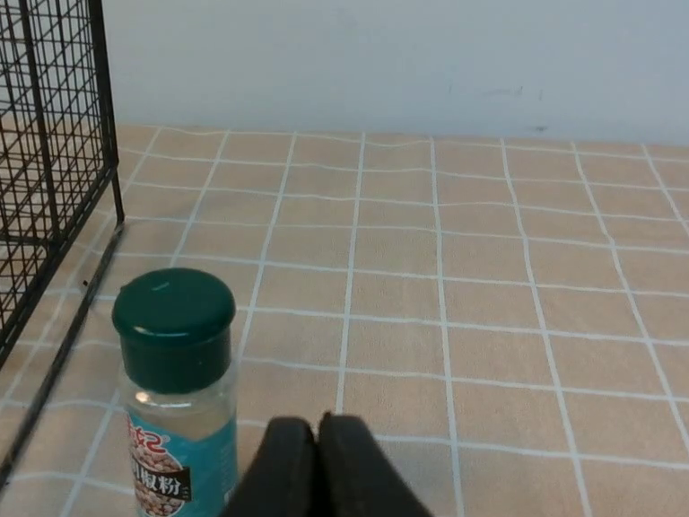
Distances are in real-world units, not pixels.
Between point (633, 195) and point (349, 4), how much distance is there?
21.8cm

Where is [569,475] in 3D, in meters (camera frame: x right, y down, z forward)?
(0.090, 0.087, 0.334)

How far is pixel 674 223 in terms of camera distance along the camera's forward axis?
49.8 centimetres

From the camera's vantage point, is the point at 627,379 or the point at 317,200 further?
the point at 317,200

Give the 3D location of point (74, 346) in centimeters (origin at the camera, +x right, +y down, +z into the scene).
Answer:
(-13.1, 4.3, 38.8)

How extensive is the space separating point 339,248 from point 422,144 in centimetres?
14.7

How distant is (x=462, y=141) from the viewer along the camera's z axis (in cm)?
58.7

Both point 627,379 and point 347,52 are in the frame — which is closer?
point 627,379

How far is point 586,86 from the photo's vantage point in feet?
1.855

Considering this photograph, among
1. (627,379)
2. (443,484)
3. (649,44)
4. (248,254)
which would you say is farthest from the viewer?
(649,44)

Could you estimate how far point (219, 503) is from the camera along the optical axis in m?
0.290

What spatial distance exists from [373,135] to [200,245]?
0.183m

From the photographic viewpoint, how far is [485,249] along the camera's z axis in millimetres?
471

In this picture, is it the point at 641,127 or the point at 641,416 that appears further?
the point at 641,127

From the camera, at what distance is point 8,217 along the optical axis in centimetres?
46.2

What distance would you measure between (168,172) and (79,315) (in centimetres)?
16.0

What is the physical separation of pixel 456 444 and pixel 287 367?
0.282 feet

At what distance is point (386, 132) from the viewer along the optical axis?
1.947 ft

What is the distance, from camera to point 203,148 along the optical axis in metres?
0.569

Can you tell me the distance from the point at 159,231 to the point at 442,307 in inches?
6.87

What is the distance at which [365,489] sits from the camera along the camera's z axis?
0.092m

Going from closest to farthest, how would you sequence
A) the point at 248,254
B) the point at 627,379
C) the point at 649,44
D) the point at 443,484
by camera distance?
the point at 443,484, the point at 627,379, the point at 248,254, the point at 649,44

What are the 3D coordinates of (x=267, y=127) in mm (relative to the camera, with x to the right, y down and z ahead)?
(-56, -96, 593)
